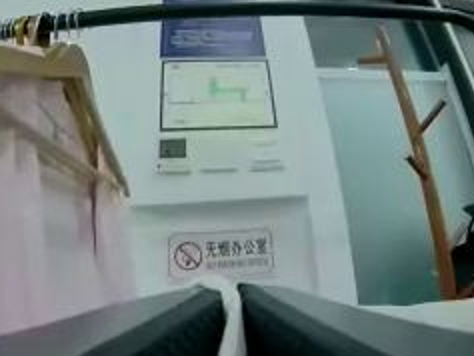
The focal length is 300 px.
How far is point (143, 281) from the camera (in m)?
0.657
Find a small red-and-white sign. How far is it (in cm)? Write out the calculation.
Position in the image: (221, 257)
Edges: (166, 256), (274, 253)
Apparent size = √((274 - 166)² + (256 - 253)²) = 108 px
True size ≈ 25.8 cm
Distance = focal length × true size / apparent size = 300 × 25.8 / 108 = 71.7 cm
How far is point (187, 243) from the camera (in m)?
0.696
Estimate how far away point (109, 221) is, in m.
0.443
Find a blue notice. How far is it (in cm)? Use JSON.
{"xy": [209, 37], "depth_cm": 85.4}
